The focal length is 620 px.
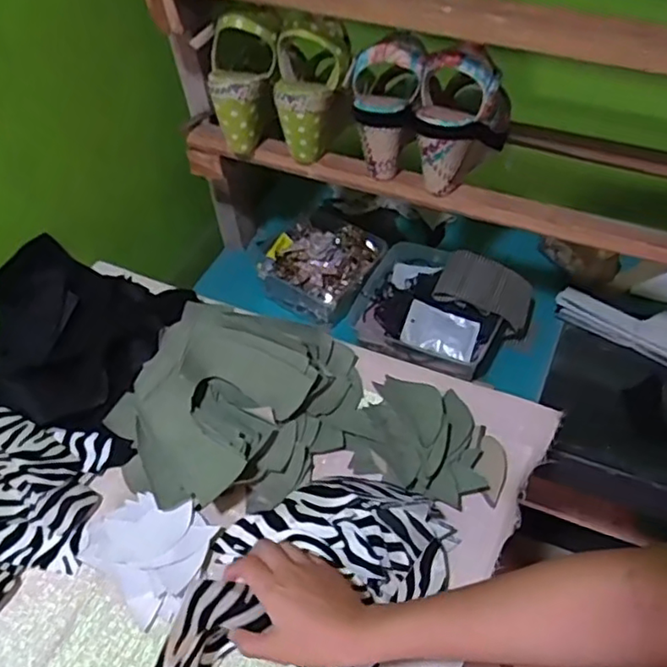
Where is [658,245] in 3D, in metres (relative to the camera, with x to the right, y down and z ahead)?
(0.344, -0.090, 0.651)

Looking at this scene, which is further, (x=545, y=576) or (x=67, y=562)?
(x=67, y=562)

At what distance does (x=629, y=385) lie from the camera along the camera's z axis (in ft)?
2.845

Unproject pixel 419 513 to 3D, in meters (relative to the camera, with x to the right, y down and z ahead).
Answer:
(0.082, 0.172, 0.560)

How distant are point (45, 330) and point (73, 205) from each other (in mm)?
185

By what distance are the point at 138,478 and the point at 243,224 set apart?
513mm

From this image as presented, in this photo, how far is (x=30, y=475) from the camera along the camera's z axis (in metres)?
0.620

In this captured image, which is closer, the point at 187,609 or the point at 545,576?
the point at 545,576

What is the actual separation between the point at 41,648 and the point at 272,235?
71.8 cm

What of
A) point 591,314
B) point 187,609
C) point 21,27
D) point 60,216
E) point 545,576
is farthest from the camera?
point 591,314

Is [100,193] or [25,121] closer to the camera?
[25,121]

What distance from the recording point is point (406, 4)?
0.622 m

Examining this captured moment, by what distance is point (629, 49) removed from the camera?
563mm

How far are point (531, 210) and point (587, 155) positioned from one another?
0.174 m

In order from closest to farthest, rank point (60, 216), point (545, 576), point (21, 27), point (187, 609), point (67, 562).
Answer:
point (545, 576) → point (187, 609) → point (67, 562) → point (21, 27) → point (60, 216)

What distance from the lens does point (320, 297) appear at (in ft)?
3.000

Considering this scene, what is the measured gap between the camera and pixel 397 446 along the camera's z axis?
617 mm

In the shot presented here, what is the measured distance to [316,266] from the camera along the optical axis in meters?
0.920

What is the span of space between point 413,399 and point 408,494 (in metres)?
0.114

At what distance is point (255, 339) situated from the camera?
65.6 cm

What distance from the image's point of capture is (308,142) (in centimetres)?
76.6

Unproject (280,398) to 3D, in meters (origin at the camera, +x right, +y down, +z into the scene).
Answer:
(-0.054, 0.071, 0.639)

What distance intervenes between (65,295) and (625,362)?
0.743m
